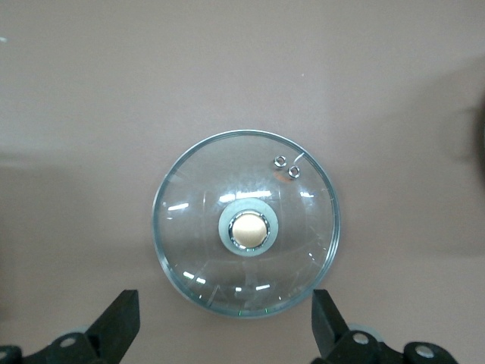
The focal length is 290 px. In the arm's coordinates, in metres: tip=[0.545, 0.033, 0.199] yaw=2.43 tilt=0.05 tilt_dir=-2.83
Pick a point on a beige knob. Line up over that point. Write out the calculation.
Beige knob: pixel (250, 229)
Spot straight below the gripper: (232, 233)
Offset right in the image: about 0.021 m
Offset up in the image: about 0.005 m
Image right, in the arm's axes = (cos(yaw), sin(yaw)) = (cos(2.43), sin(2.43)) = (-0.757, 0.653)
Image up, in the arm's axes = (-sin(yaw), cos(yaw)) = (-0.653, -0.757)
Move = offset right * image right + offset up * image up = 0.021 * (-0.757, 0.653) + 0.005 * (-0.653, -0.757) = (-0.019, 0.010) m
Goal = tip + move = (0.545, 0.033) + (-0.019, 0.010) = (0.526, 0.043) m
Distance to move = sqrt((-0.019)^2 + 0.010^2) = 0.021 m
Lined up before moving (within 0.02 m)? 0.021 >= 0.02, so no
